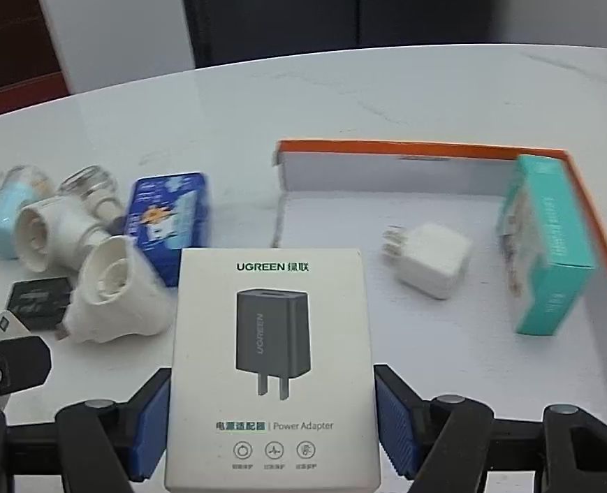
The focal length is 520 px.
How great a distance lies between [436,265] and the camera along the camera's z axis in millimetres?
318

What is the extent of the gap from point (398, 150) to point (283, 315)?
0.877 feet

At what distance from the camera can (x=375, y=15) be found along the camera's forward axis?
4.183 ft

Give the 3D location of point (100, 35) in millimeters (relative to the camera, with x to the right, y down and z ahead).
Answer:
(-492, -524, 1153)

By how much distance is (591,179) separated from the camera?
1.362 feet

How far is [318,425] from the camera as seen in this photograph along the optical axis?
119 millimetres

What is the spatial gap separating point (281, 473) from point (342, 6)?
1.32 metres

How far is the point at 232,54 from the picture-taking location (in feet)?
4.25

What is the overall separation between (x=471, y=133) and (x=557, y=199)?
0.597 feet

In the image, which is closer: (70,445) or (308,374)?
(70,445)

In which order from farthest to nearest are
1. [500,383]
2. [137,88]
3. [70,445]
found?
[137,88] > [500,383] > [70,445]

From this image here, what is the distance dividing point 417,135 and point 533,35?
3.330 ft

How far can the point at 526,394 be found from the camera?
28.2 cm

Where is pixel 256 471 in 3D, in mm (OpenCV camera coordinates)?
(-10, 52, 112)

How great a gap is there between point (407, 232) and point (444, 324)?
0.08 meters

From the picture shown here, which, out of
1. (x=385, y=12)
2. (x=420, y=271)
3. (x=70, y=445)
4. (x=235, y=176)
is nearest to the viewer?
(x=70, y=445)

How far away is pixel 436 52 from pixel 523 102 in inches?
5.18

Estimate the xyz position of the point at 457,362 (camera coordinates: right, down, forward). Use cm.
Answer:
(9.3, 6.9, 30.1)

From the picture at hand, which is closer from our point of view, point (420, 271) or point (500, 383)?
point (500, 383)

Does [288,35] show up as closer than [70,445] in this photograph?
No

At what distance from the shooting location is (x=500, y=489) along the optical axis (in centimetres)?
24.2

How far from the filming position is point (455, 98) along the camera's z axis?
502mm

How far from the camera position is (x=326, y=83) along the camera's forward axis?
52.7 cm
